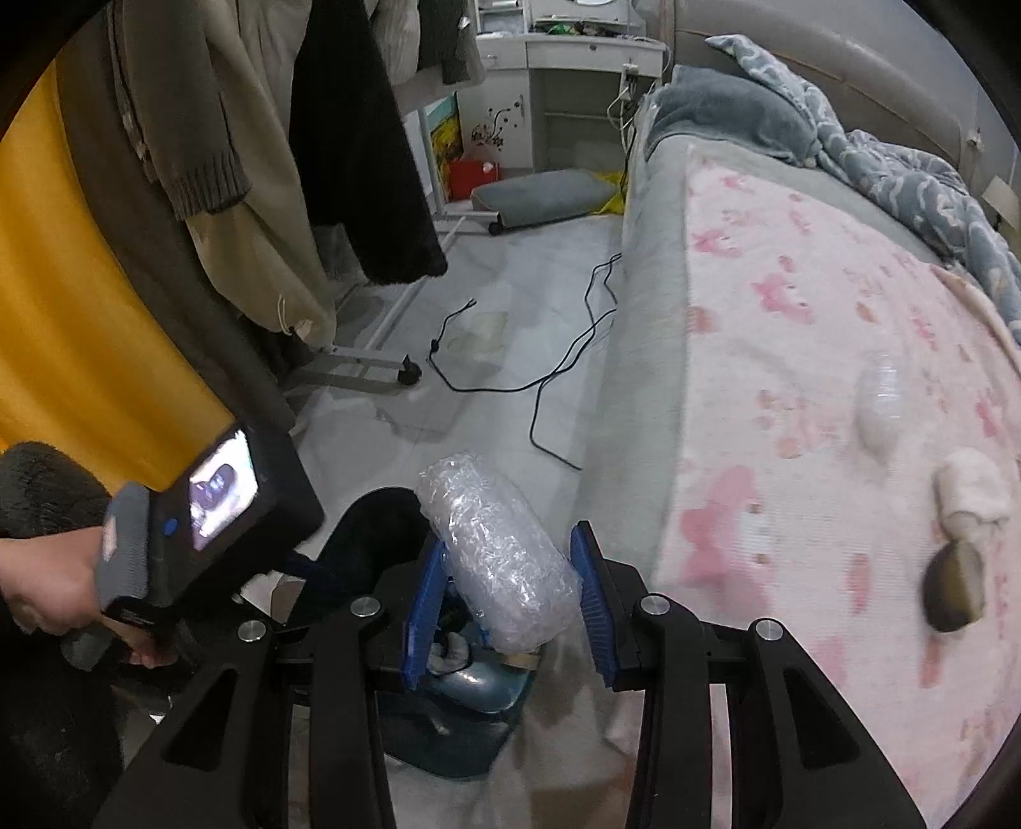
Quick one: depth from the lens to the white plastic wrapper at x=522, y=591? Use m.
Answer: 0.10
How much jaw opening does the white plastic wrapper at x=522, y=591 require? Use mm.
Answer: 30
